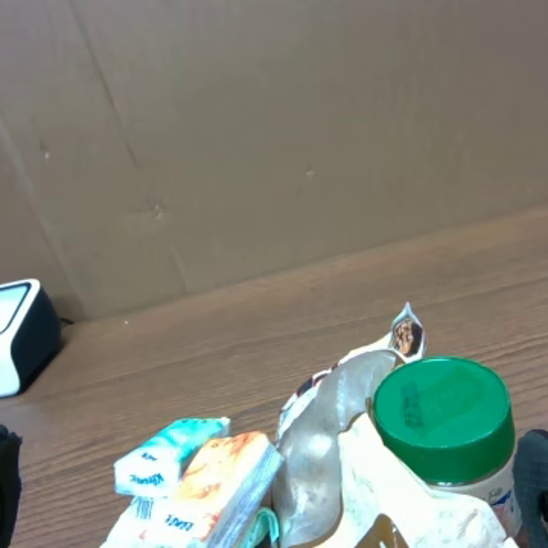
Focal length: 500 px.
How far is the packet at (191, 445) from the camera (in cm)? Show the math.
Physical span ≈ 8.7 cm
Edge pixels: (121, 493), (229, 419)
Span in the image = √((229 - 121)² + (493 - 419)²) = 131 px
Distance from the camera = focal length × physical span / span in the image = 500 × 8.7 / 131 = 33.2 cm
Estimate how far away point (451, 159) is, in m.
0.58
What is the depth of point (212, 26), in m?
0.52
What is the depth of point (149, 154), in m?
0.58
